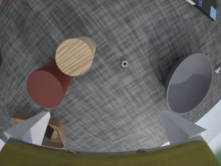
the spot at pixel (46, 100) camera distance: 0.132 m
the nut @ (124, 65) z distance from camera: 0.187 m
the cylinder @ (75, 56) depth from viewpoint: 0.100 m
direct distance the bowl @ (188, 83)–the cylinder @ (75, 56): 0.241 m
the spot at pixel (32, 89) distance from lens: 0.124 m
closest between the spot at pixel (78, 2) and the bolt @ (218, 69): the spot at pixel (78, 2)
